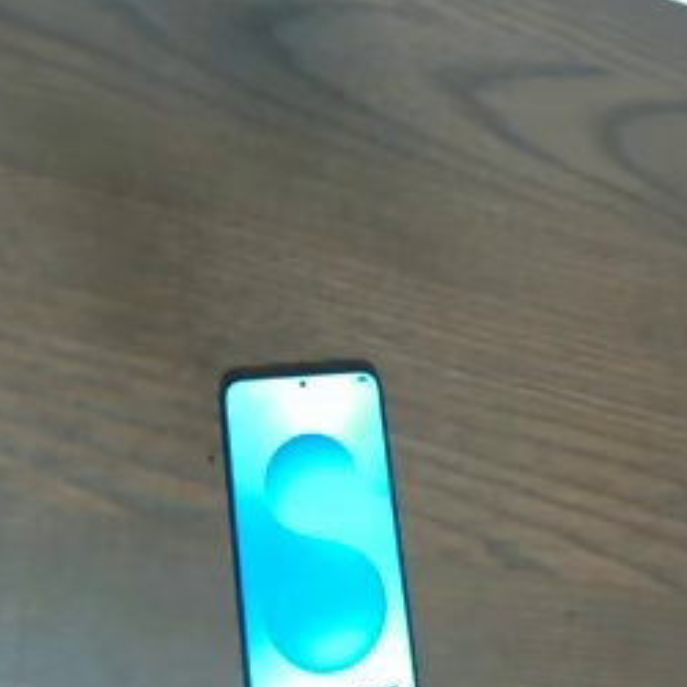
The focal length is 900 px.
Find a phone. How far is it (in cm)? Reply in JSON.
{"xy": [328, 644], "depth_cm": 38.3}
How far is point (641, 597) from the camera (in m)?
0.44
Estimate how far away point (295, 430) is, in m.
0.40
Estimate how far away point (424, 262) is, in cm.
45.3
